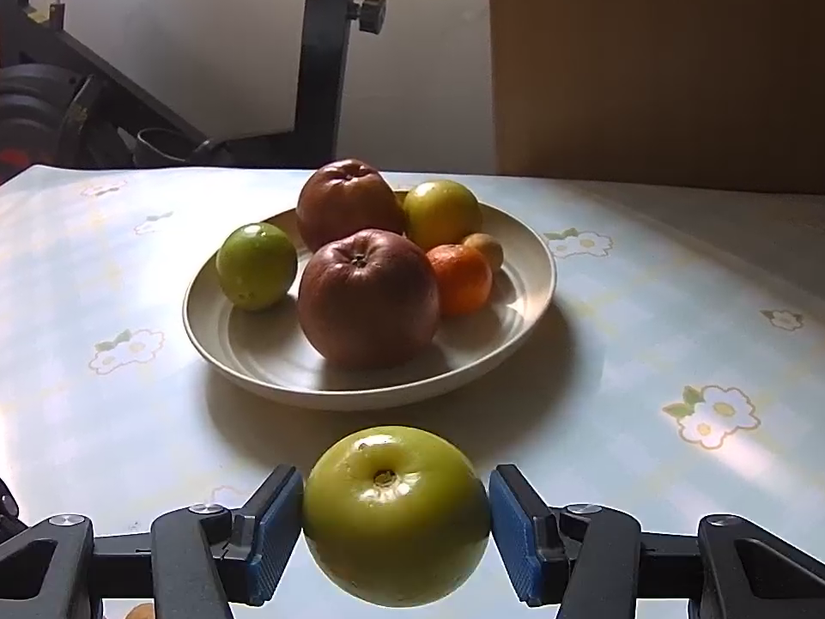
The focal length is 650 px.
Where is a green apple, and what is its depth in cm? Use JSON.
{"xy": [394, 506], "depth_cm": 12.5}
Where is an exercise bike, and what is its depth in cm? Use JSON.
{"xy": [56, 103], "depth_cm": 91.5}
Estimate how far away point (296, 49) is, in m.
1.09
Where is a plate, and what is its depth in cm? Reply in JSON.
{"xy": [261, 351], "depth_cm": 32.5}
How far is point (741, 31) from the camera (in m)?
0.40
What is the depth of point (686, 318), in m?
0.32
